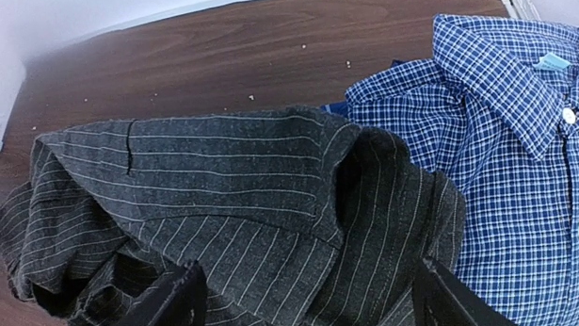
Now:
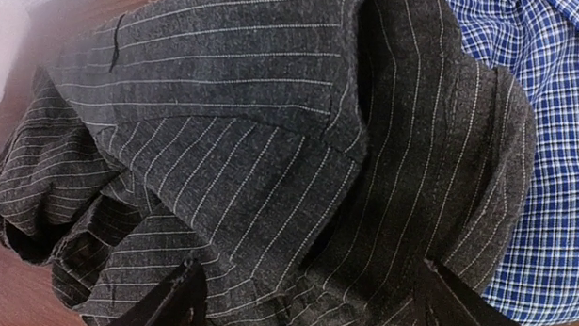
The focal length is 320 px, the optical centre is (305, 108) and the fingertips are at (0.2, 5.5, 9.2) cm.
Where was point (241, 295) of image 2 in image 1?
out of view
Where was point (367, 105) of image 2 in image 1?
[341, 202]
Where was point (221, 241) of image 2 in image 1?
[246, 304]
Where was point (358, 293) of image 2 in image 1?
out of view
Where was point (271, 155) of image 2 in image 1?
[276, 249]
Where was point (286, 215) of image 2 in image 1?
[291, 284]
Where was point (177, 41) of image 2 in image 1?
[188, 158]
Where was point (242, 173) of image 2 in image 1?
[257, 261]
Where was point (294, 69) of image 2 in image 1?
[285, 183]
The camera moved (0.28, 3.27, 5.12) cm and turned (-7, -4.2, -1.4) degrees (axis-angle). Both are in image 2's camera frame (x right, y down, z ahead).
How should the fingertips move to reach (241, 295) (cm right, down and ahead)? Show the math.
Match in image 1: out of view, so can't triangulate
Depth: about 13.7 cm
Right of the camera: about -3.1 cm
Down from the camera: about 9.2 cm
From the fingertips = (right, down, depth) - fingertips = (-3.1, 9.2, 13.7) - (0.2, 5.5, 9.2) = (-3.3, 3.7, 4.5) cm
Between the fingers? no
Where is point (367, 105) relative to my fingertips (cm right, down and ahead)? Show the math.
Match in image 1: (341, 202)
Lens distortion: small
Without the rotation = (341, 202) rotated by (7, 4.2, 1.4) degrees = (362, 163)
Shift in y = 163 - 105 = 58 px
Pixels from centre = 163 - 108 = 55 px
Depth = (focal length * move down - pixels from centre * move ahead) / shift = (320 * 3.27 - 55 * 5.12) / 58 = (1046.4 - 281.6) / 58 = 764.8 / 58 = 13.2 cm
Right of the camera = (x - centre x) * depth / focal length = (367 - 305) * 13.2 / 320 = 2.6 cm
Down from the camera = (y - centre y) * depth / focal length = (105 - 108) * 13.2 / 320 = -0.1 cm
From the fingertips = (right, down, depth) - fingertips = (2.6, -0.1, 13.2) - (0.2, 5.5, 9.2) = (2.4, -5.6, 4.0) cm
Between the fingers? no
